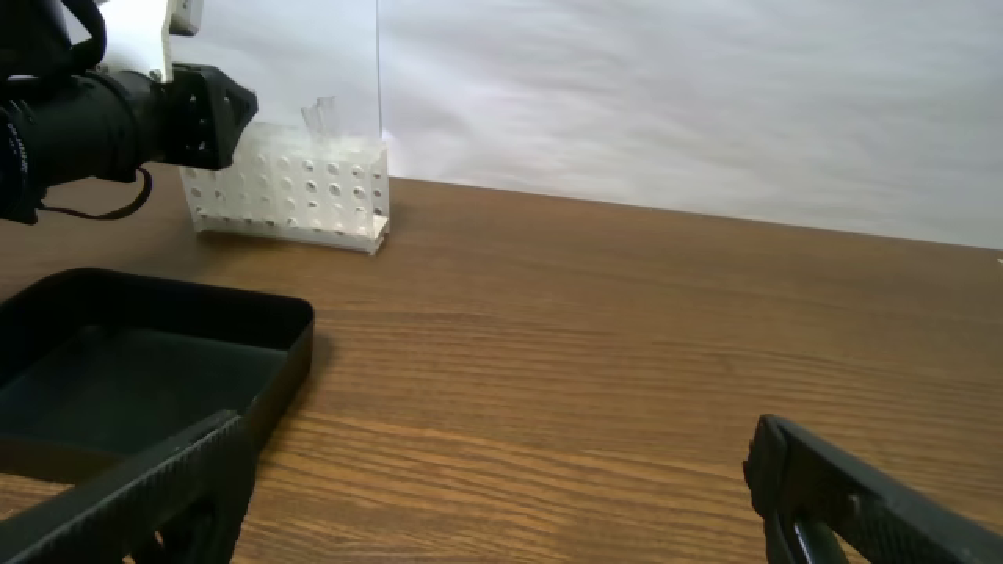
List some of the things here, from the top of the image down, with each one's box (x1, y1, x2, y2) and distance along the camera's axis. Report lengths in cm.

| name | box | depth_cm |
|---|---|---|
| white perforated plastic rack | [182, 124, 390, 254] | 46.5 |
| black rectangular tray | [0, 269, 313, 483] | 33.6 |

